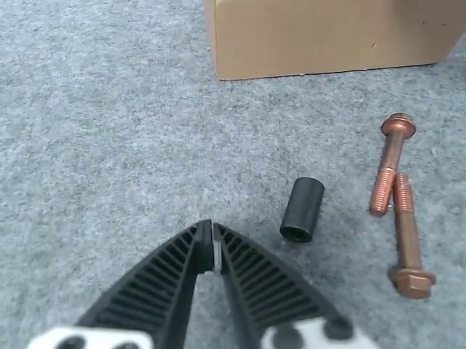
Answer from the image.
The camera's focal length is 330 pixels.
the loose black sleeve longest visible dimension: 1.5 in
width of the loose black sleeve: 0.7 in
